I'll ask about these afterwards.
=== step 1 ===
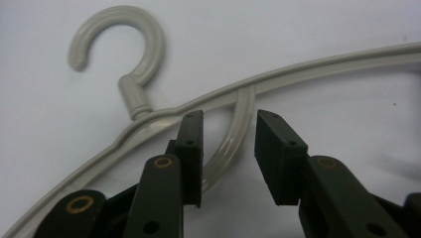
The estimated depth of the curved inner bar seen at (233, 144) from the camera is 4.5 inches.
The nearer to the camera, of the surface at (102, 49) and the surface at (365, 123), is the surface at (365, 123).
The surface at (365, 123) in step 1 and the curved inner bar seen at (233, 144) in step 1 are 3.0 inches apart.
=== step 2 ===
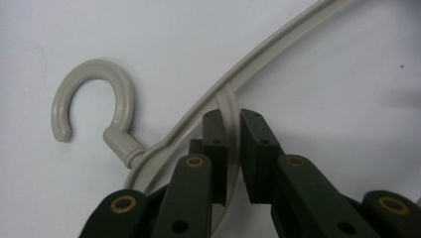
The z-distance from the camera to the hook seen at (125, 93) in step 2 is 5.2 inches.
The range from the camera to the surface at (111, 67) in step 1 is 5.7 inches.
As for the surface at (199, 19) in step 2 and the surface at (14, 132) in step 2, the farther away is the surface at (14, 132) in step 2.
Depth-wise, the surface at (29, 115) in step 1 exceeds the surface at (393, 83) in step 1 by 1.0 inches.
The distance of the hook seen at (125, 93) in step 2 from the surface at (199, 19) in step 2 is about 2.5 inches.
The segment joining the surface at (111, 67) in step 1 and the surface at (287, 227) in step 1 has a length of 5.8 inches.
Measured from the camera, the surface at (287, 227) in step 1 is 4.7 inches away.
